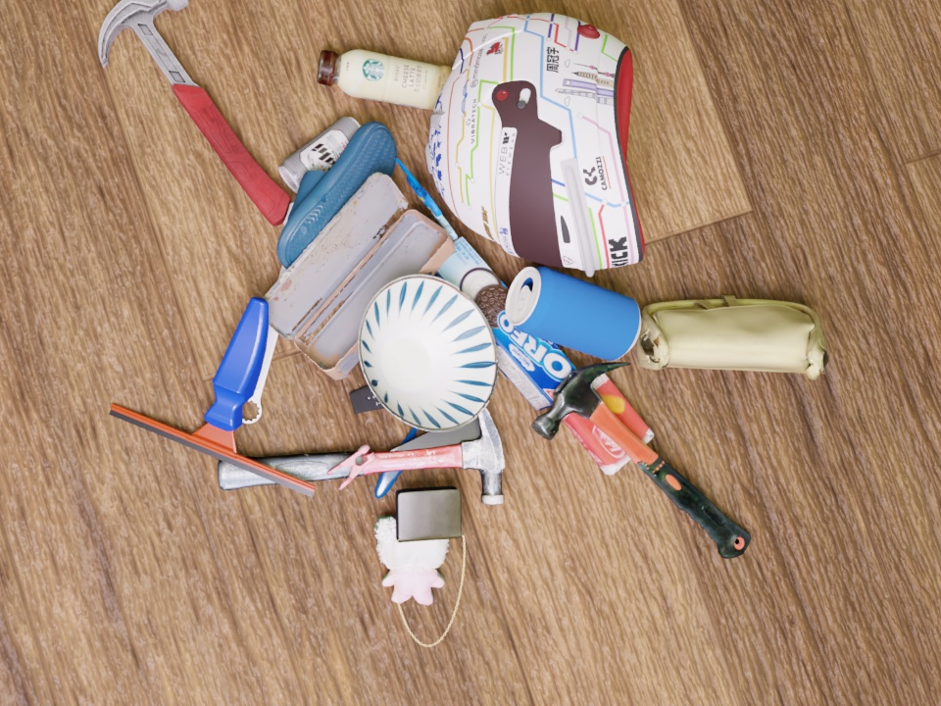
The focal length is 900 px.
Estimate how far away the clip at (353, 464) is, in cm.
100.5
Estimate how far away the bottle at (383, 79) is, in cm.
109.4
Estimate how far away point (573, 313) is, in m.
1.001
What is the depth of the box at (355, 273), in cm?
102.0
